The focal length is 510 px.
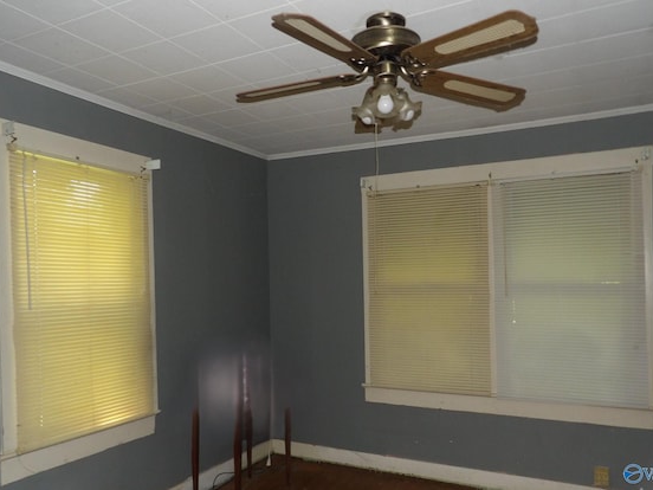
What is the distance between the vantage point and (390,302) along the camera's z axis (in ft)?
12.8

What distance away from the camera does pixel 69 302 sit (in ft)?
8.69

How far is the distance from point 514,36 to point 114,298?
249 cm

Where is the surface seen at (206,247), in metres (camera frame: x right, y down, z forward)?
(-0.87, 0.02, 3.67)

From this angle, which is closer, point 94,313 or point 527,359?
point 94,313

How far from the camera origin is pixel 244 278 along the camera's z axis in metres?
4.07

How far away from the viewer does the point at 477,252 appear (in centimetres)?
362

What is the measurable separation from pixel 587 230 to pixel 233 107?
240 cm

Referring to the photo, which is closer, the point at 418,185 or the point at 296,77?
the point at 296,77

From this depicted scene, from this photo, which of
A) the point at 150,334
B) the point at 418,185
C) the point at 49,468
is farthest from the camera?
the point at 418,185

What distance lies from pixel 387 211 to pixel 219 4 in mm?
2322

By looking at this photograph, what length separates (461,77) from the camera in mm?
1685

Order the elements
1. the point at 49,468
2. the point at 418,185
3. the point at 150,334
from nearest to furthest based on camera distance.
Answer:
the point at 49,468
the point at 150,334
the point at 418,185

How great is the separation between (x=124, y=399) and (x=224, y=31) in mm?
2130

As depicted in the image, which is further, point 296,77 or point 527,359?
point 527,359

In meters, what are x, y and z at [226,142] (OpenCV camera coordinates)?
(-0.77, -0.79, 3.88)

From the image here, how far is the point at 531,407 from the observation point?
3453 mm

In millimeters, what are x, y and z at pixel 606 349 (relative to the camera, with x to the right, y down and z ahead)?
(1792, 671, 3275)

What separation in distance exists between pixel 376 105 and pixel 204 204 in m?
2.29

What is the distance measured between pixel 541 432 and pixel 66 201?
3.30 metres

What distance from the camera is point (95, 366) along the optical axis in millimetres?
2777

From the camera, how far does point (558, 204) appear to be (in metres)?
3.41

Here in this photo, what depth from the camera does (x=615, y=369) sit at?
10.7 feet
